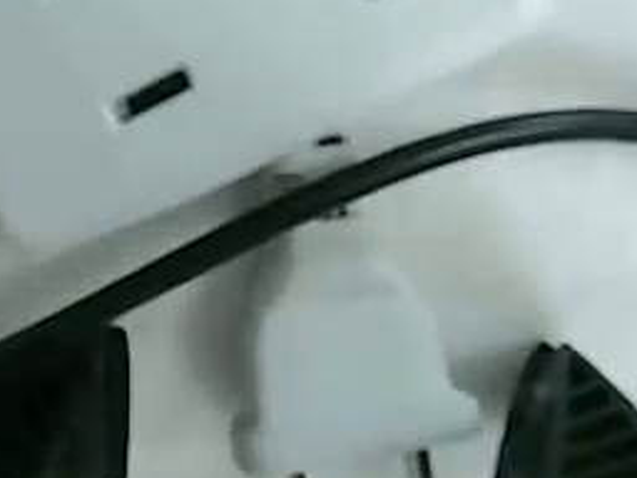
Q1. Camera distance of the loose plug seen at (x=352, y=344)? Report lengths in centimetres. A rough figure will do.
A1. 11cm

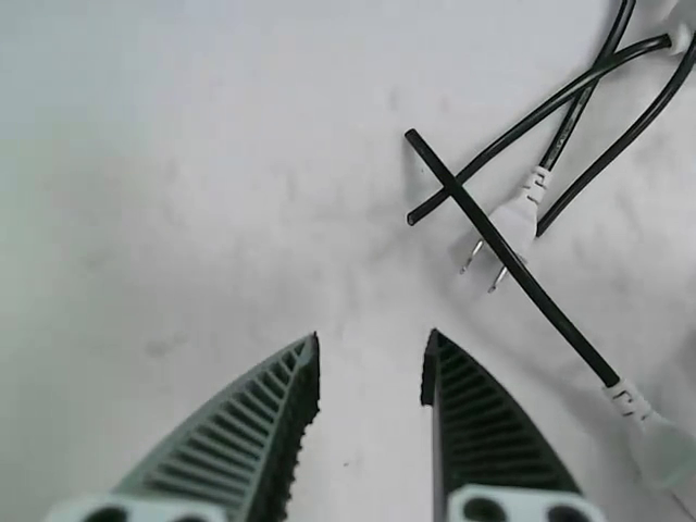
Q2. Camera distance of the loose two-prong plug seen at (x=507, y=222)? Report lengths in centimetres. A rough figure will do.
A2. 17cm

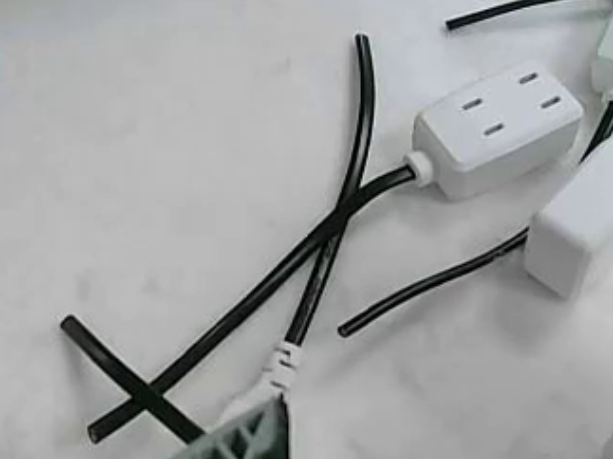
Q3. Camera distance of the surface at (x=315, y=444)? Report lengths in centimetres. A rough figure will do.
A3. 21cm

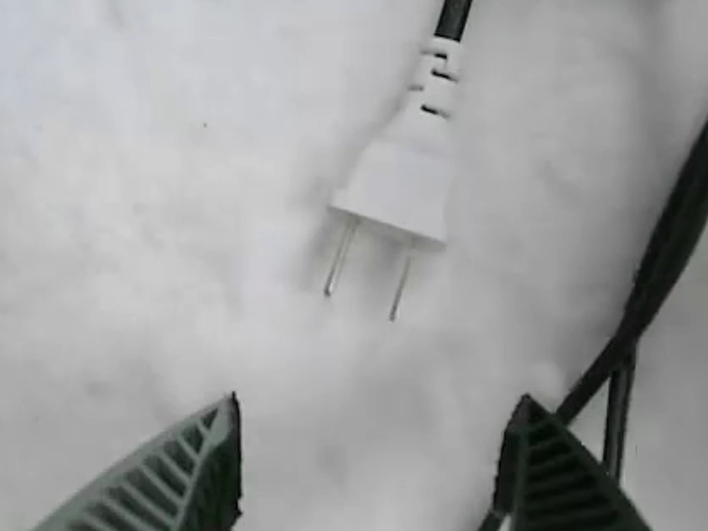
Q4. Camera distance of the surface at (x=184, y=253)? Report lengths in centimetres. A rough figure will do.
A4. 14cm

